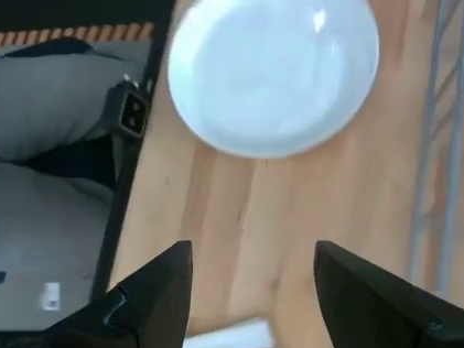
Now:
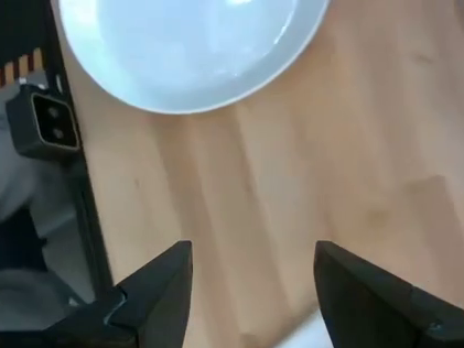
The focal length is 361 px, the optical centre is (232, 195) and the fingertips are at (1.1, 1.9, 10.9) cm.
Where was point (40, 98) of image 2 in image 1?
[132, 95]
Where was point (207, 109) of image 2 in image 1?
[235, 155]
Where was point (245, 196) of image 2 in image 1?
[234, 225]
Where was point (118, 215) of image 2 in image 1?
[144, 196]
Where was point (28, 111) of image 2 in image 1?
[120, 101]
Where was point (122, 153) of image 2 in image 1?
[167, 156]
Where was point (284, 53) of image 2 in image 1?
[310, 136]
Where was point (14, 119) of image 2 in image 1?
[109, 102]
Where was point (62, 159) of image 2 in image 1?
[126, 138]
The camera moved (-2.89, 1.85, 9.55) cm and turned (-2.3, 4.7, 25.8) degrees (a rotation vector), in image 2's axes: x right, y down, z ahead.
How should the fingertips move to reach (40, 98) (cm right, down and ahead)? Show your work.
Same point in image 1: (132, 95)
Lens distortion: small
With the camera's turn undone = (132, 95) rotated by (2.3, -4.7, -25.8) degrees = (60, 139)
Disparity in y = 139 - 98 = 41 px
Pixels from centre = 139 - 195 = -56 px
Depth = (focal length * move down - pixels from centre * move ahead) / disparity = (361 * 1.85 - (-56) * 9.55) / 41 = (667.85 - (-534.8)) / 41 = 1202.65 / 41 = 29.3 cm
Right of the camera ~ -15.8 cm
Down from the camera ~ -7.9 cm
From the fingertips = (right, down, depth) - fingertips = (-15.8, -7.9, 29.3) - (1.1, 1.9, 10.9) = (-16.9, -9.8, 18.4) cm
Between the fingers? no
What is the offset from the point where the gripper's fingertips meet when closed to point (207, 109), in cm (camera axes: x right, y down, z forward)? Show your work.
Same point in image 1: (235, 155)
Lens distortion: small
With the camera's turn undone = (235, 155) rotated by (2.3, -4.7, -25.8) degrees = (185, 150)
Disparity in y = 150 - 109 = 41 px
Pixels from centre = 150 - 195 = -45 px
Depth = (focal length * move down - pixels from centre * move ahead) / disparity = (361 * 1.85 - (-45) * 9.55) / 41 = (667.85 - (-429.75)) / 41 = 1097.6 / 41 = 26.8 cm
Right of the camera = (x - centre x) * depth / focal length = (207 - 232) * 26.8 / 361 = -1.9 cm
Down from the camera = (y - centre y) * depth / focal length = (109 - 195) * 26.8 / 361 = -6.4 cm
From the fingertips = (right, down, depth) - fingertips = (-1.9, -6.4, 26.8) - (1.1, 1.9, 10.9) = (-3.0, -8.3, 15.9) cm
Between the fingers? no
